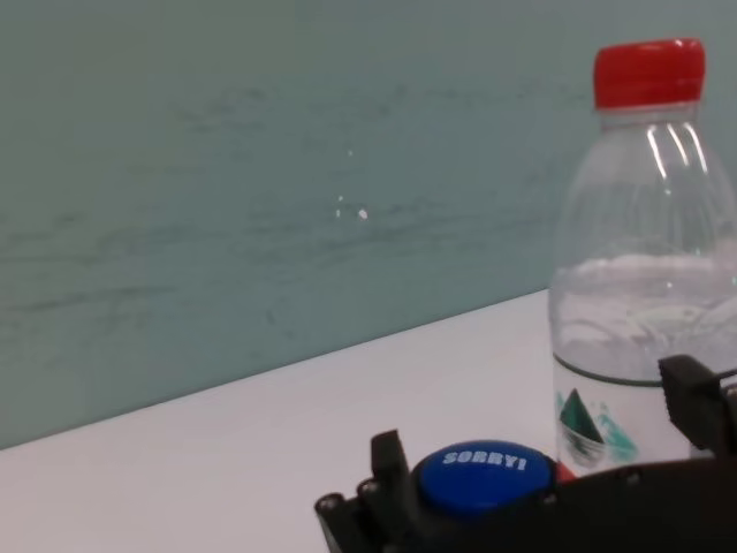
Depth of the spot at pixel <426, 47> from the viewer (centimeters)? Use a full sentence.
The camera is separated from the spot at pixel <426, 47> by 66.3 cm.
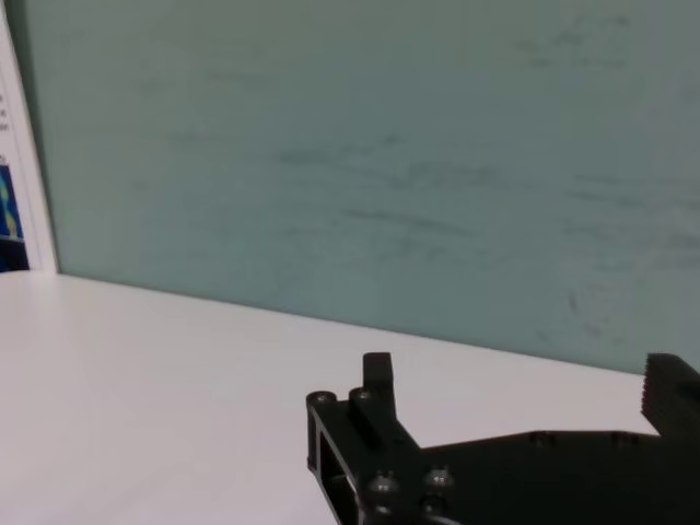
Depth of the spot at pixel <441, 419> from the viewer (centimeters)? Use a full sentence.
The camera is separated from the spot at pixel <441, 419> by 43.5 cm.
